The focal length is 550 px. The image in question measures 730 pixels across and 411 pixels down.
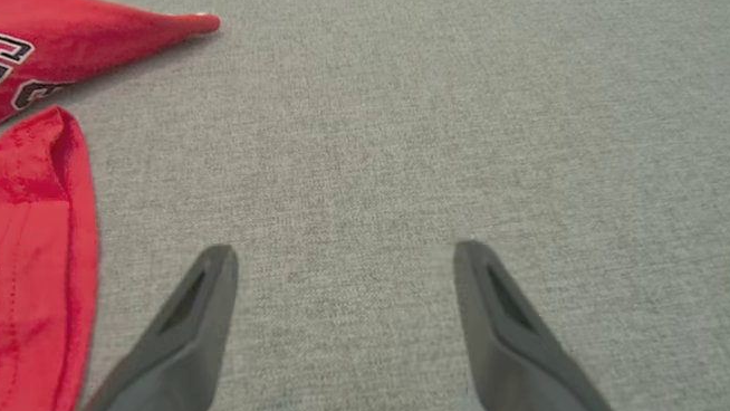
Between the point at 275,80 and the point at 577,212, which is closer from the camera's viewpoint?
the point at 577,212

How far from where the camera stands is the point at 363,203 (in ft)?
0.577

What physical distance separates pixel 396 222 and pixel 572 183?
2.33 inches

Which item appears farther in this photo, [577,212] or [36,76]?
[36,76]

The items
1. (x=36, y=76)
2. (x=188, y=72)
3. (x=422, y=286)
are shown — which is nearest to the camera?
(x=422, y=286)

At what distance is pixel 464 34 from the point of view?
0.820 feet

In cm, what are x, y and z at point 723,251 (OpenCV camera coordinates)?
(10.3, 1.3, 16.5)

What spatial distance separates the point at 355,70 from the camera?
22.9 cm

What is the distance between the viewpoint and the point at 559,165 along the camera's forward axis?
188 mm

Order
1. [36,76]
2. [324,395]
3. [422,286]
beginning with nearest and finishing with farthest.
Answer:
[324,395] → [422,286] → [36,76]

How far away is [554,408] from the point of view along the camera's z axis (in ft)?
0.247

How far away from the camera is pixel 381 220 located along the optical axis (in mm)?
171

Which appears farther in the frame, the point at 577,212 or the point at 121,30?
the point at 121,30

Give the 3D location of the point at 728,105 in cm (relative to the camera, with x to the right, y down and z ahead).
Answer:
(13.4, -3.7, 21.2)

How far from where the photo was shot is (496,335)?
0.281 ft

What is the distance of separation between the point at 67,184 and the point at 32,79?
0.176ft

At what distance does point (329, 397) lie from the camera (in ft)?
0.441

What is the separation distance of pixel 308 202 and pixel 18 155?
0.099 meters

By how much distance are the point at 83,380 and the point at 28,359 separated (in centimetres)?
1.5

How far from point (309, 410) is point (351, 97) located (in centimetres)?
12.3

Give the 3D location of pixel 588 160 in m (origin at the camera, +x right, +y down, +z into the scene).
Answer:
(0.074, -0.015, 0.190)

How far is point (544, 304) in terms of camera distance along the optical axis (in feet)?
0.499

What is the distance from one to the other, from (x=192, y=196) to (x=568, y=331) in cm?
11.9
